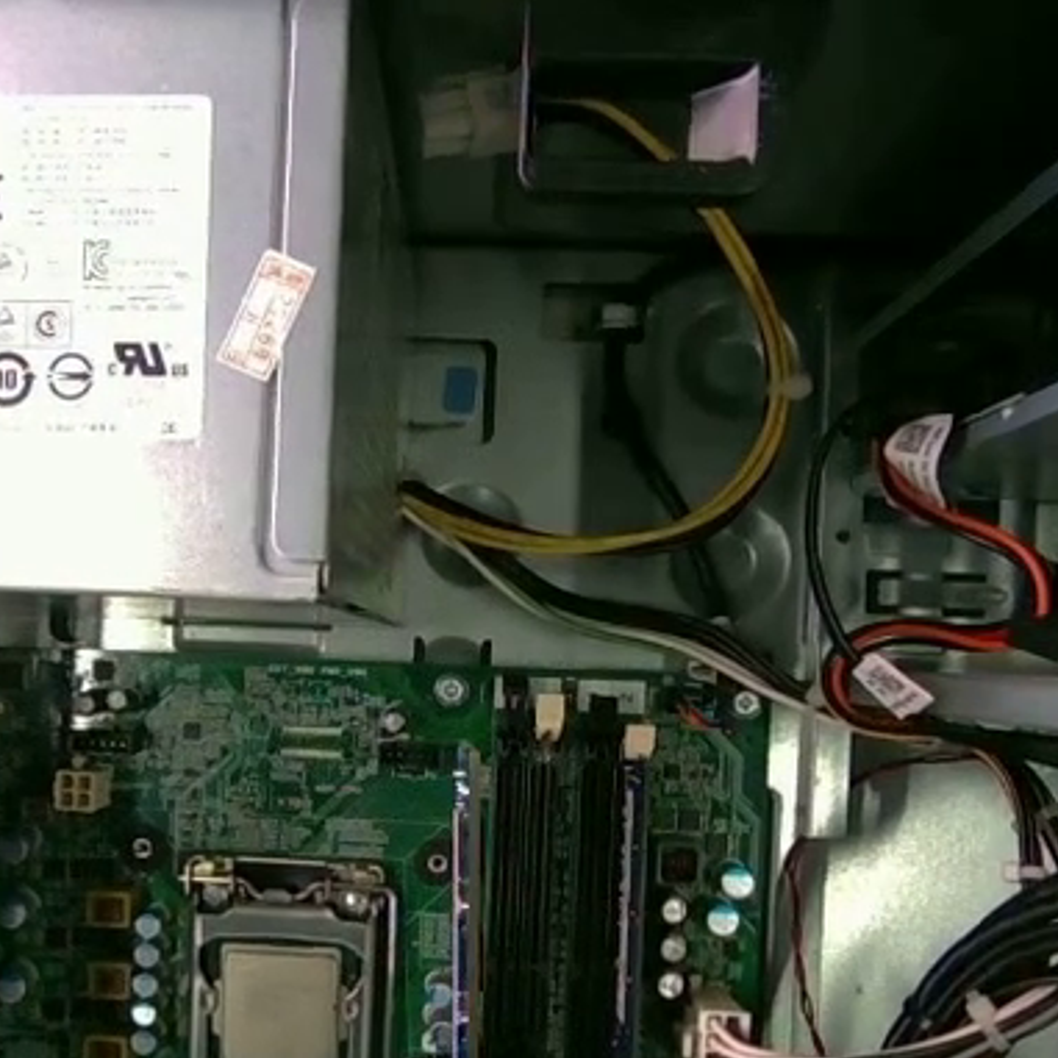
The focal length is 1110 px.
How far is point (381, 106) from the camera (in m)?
0.176
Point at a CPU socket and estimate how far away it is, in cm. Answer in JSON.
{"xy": [295, 937], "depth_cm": 27.3}
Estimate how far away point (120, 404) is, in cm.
13.5
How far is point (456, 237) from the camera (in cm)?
27.5
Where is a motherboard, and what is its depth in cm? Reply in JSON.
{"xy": [165, 901], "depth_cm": 27.9}
